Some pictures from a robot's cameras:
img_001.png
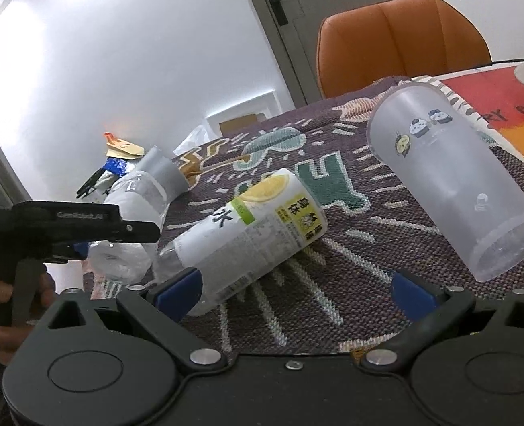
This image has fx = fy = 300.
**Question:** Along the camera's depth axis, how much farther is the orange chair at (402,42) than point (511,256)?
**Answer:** The orange chair at (402,42) is farther by 50.7 centimetres.

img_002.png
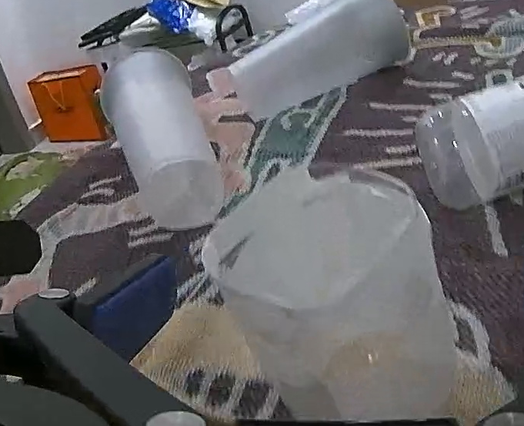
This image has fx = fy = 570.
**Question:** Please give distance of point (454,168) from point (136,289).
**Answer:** approx 22.6 centimetres

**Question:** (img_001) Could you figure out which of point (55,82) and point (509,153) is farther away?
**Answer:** Point (55,82) lies farther out.

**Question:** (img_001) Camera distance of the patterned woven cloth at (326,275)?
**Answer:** The camera is 21.3 centimetres from the patterned woven cloth at (326,275).

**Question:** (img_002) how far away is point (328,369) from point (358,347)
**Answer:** 1.2 centimetres or so.

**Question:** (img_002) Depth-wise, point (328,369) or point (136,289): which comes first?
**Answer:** Pretty sure it's point (136,289).

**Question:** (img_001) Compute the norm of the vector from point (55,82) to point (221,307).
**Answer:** 230.1 centimetres or so.

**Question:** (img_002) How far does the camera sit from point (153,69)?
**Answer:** 47.4 centimetres or so.

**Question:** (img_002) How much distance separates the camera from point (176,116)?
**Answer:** 41.5 centimetres or so.

